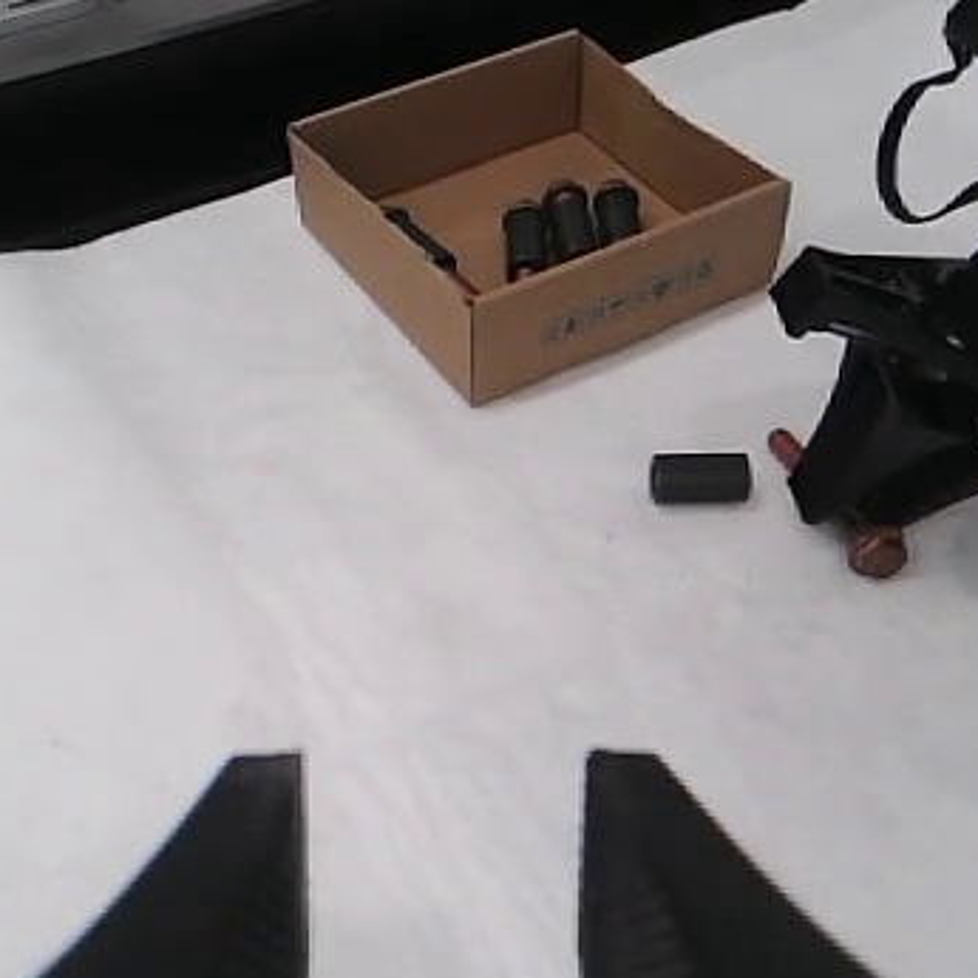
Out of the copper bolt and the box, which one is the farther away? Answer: the box
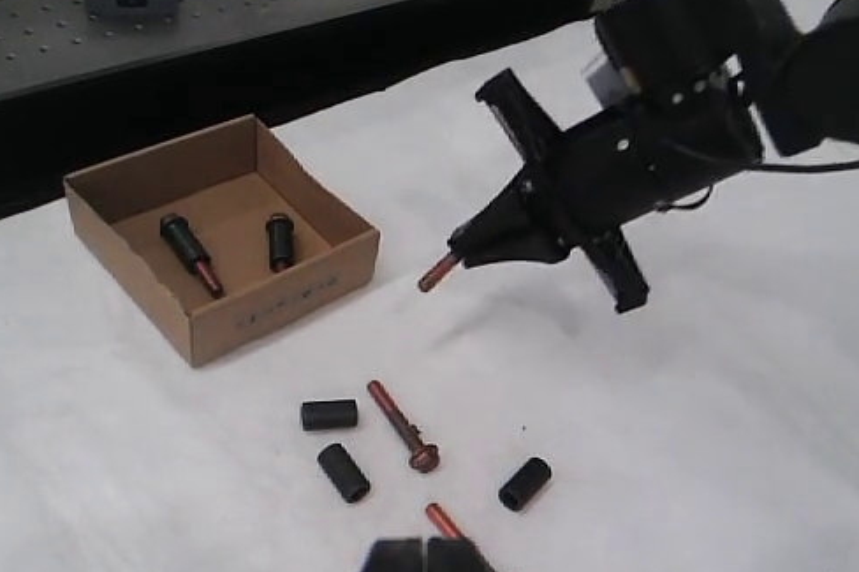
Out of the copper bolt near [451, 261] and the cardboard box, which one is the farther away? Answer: the cardboard box
